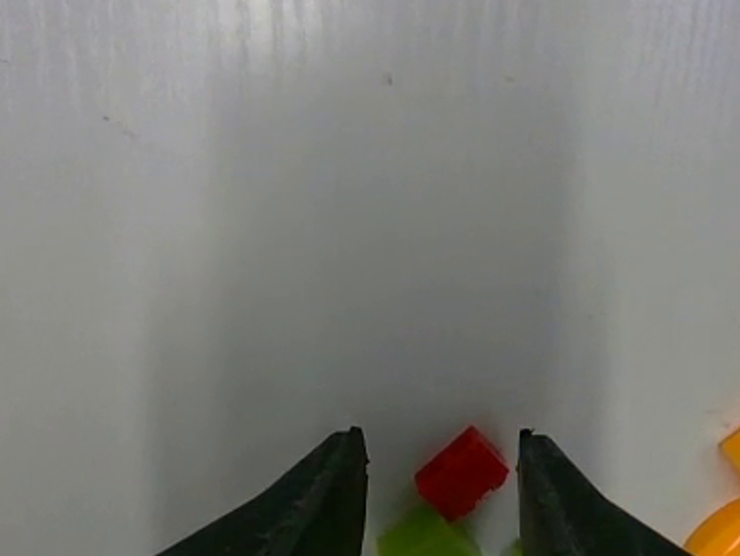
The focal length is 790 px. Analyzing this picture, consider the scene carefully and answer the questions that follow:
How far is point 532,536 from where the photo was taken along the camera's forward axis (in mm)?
120

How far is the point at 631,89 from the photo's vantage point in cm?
14.2

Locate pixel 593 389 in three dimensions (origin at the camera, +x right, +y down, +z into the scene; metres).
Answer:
(0.045, 0.022, 0.153)

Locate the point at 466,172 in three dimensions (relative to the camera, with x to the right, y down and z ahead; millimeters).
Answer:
(17, -19, 144)

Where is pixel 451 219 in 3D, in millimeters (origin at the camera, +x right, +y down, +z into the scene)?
(15, -11, 145)

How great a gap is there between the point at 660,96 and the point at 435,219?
0.047 meters

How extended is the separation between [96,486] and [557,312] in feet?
0.306

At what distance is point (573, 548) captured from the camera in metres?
0.085

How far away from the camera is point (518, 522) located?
159mm

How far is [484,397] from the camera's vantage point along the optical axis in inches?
6.01

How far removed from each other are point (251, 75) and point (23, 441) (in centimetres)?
7.8

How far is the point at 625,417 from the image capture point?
6.09 inches

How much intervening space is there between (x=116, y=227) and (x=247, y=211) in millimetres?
22

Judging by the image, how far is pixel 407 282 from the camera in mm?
147

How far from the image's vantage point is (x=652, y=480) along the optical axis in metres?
0.158

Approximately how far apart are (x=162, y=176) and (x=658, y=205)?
0.089 m

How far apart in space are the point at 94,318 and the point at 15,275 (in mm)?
14

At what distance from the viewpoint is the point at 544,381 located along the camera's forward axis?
15.2 cm
